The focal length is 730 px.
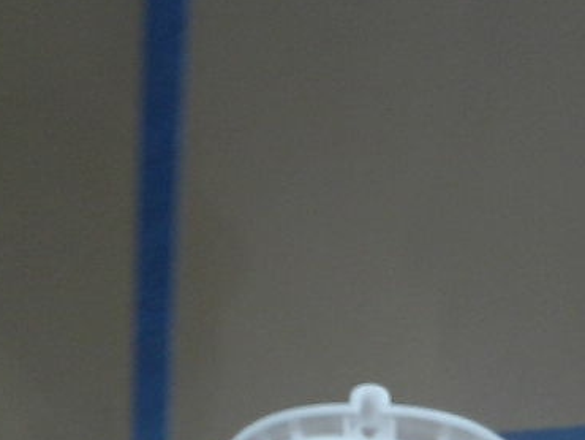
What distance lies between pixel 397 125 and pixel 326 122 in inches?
0.78

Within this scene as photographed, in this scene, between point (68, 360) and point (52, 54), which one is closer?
point (52, 54)

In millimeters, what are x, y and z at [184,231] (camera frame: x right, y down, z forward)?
(-29, 3, 197)

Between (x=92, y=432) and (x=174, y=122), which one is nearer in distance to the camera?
(x=174, y=122)

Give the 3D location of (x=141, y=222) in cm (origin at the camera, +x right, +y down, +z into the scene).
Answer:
(-4.0, 0.1, 19.4)

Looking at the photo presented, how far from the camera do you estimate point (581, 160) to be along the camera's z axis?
0.211 m

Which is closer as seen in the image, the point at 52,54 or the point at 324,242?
the point at 52,54

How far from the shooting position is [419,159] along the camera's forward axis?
0.202 metres

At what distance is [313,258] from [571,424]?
10.9 centimetres

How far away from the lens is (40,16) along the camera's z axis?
0.575ft

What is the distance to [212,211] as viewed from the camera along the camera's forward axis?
0.197 m

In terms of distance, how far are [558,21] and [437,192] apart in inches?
2.17

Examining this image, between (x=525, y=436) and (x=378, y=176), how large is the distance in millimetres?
106

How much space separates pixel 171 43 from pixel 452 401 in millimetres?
136

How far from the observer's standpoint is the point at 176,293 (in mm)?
201

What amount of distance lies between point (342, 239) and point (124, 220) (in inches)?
2.34

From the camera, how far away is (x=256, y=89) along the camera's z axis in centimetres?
18.9

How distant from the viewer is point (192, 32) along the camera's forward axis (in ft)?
0.597

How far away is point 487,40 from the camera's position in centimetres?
19.6

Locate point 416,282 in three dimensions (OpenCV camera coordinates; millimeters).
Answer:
(36, 18, 213)

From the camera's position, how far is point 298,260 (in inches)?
8.07
